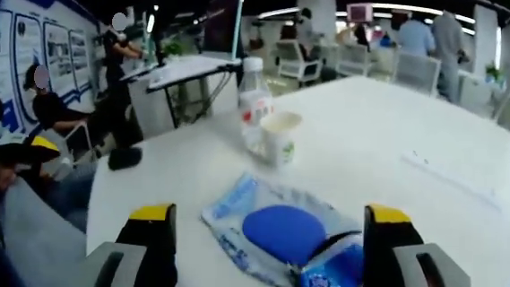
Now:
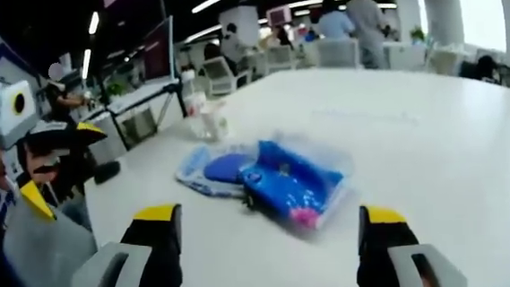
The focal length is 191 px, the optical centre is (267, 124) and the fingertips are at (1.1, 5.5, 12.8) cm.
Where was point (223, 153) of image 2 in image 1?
[279, 201]
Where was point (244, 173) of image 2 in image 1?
[306, 276]
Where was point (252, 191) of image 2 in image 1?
out of view
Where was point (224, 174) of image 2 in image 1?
[271, 241]
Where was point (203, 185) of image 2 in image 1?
[237, 247]
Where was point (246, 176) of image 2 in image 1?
[308, 281]
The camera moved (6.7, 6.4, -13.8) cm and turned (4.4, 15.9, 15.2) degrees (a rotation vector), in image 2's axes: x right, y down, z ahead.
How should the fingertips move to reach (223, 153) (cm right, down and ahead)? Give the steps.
In image 1: (279, 201)
Lens distortion: small
Without the rotation = (279, 201) rotated by (-4.4, -15.9, -15.2) degrees = (248, 220)
Shift in y = 220 - 153 = 67 px
Pixels from centre = 220 - 124 = 96 px
Depth = (focal length * move down - pixels from centre * move ahead) / shift = (191 * 6.4 - 96 * (-13.8)) / 67 = (1222.4 - (-1324.8)) / 67 = 2547.2 / 67 = 38.0 cm
Right of the camera ≈ -8.9 cm
Down from the camera ≈ 6.0 cm
Offset = (right, down, depth) - fingertips = (-8.9, 6.0, 38.0) - (1.1, 5.5, 12.8) = (-10.0, 0.5, 25.2) cm
Is that point where the fingertips would close? no
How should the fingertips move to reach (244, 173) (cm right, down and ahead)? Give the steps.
In image 1: (306, 276)
Lens distortion: too large to triangulate
Depth by eye ≈ 26.2 cm
Right of the camera ≈ -3.3 cm
Down from the camera ≈ 6.9 cm
Offset = (right, down, depth) - fingertips = (-3.3, 6.9, 26.2) - (1.1, 5.5, 12.8) = (-4.4, 1.4, 13.4) cm
Is that point where the fingertips would close? no
